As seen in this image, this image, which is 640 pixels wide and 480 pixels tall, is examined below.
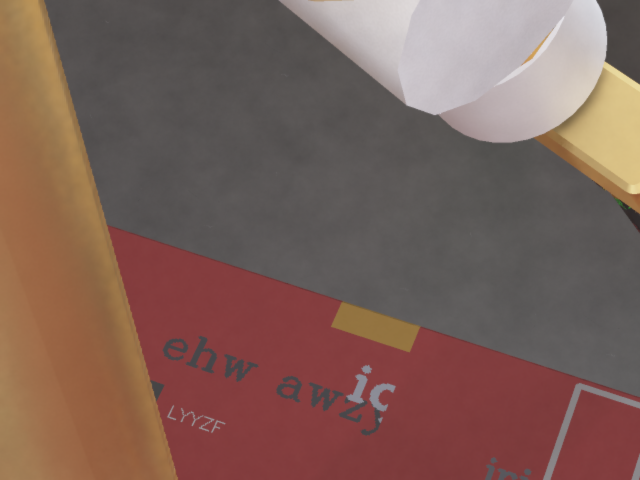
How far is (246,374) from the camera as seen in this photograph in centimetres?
91.2

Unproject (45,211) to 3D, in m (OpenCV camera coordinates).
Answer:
(-0.061, -0.006, 0.396)

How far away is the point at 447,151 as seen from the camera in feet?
6.59

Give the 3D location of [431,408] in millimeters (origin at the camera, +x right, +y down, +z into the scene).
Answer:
(56, 85, 901)

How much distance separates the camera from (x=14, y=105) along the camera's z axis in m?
0.36

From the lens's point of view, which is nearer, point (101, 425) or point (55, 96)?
point (55, 96)

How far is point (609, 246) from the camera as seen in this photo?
193.6 centimetres

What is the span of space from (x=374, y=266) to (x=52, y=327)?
1.50 m

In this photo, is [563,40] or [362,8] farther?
[563,40]

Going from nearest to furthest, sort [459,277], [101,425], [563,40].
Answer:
[101,425]
[563,40]
[459,277]

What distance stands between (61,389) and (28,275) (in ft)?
0.18

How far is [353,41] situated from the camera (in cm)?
50.6

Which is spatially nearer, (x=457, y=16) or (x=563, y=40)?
(x=457, y=16)

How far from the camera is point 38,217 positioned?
15.56 inches

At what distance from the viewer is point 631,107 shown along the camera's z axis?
61.5 cm

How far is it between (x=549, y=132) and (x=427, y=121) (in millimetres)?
1411

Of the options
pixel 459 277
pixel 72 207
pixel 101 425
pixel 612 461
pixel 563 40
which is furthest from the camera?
pixel 459 277

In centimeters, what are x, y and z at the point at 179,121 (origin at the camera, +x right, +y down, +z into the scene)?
(-16.0, -13.5, 203.2)

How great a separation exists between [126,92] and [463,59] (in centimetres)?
156.3

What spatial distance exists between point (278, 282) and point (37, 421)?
488 millimetres

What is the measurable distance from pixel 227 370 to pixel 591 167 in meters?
0.34

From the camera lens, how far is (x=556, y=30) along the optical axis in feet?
1.90

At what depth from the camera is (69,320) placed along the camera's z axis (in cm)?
43.4
